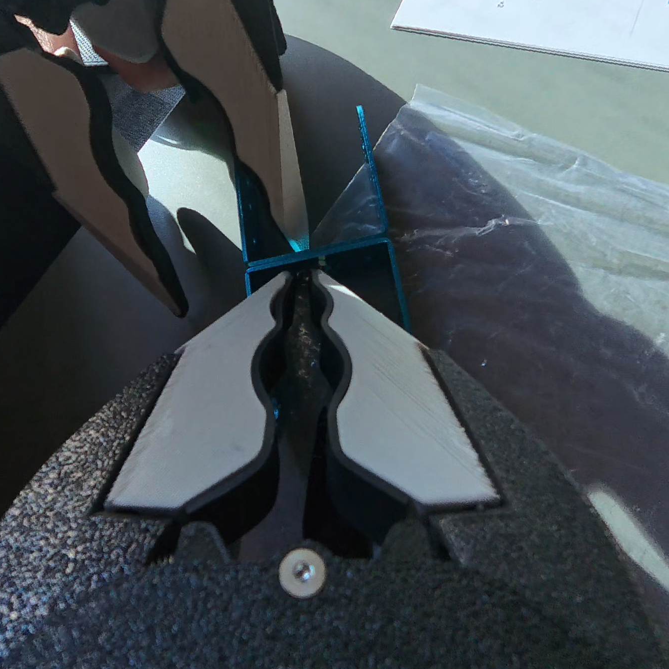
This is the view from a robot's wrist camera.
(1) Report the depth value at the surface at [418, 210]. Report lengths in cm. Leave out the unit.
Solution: 17.3
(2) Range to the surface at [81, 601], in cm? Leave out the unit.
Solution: 4.9
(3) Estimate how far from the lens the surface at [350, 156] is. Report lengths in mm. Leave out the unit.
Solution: 183
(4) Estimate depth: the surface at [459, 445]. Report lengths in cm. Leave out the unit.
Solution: 7.6
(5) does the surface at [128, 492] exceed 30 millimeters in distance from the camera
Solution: Yes.
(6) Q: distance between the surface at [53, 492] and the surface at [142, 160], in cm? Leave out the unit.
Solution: 18.9
